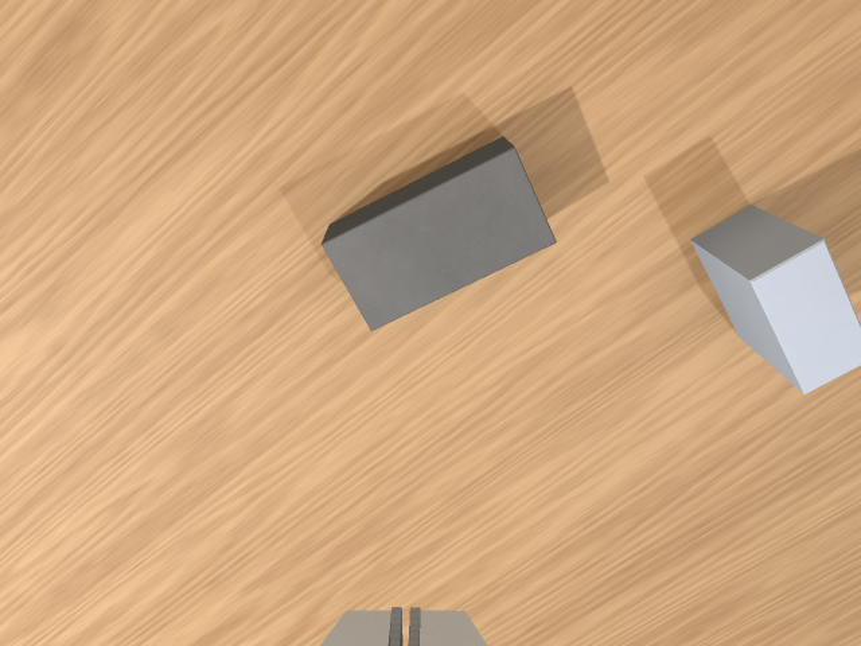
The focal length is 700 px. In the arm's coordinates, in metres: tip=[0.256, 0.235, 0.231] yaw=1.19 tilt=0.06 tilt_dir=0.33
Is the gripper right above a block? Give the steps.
Block: at (439, 234)
Where the gripper would land: (405, 236)
Error right in the picture ≈ 0.015 m
Error up in the picture ≈ 0.001 m
Picture right, in the arm's axes = (cos(yaw), sin(yaw)) = (cos(1.19), sin(1.19)) = (0.372, 0.928)
Picture up, in the arm's axes = (-sin(yaw), cos(yaw)) = (-0.928, 0.372)
Move = error right · picture right + error up · picture up = 0.015 · (0.372, 0.928) + 0.001 · (-0.928, 0.372) = (0.005, 0.014) m
Target = tip + move = (0.256, 0.235) + (0.005, 0.014) = (0.261, 0.249) m
Length of the move = √(0.005² + 0.014²) = 0.015 m
Lined up (within 0.02 m)? 0.015 < 0.02, so yes
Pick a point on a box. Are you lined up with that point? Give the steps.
Box: at (783, 296)
Where the gripper would land: (405, 236)
Error right in the picture ≈ 0.152 m
Error up in the picture ≈ -0.020 m
Picture right, in the arm's axes = (cos(yaw), sin(yaw)) = (cos(1.19), sin(1.19)) = (0.372, 0.928)
Picture up, in the arm's axes = (-sin(yaw), cos(yaw)) = (-0.928, 0.372)
Move = error right · picture right + error up · picture up = 0.152 · (0.372, 0.928) + (-0.020) · (-0.928, 0.372) = (0.075, 0.134) m
Target = tip + move = (0.256, 0.235) + (0.075, 0.134) = (0.331, 0.369) m
Length of the move = √(0.075² + 0.134²) = 0.154 m
Lined up (within 0.02 m)? 0.154 ≥ 0.02, so no
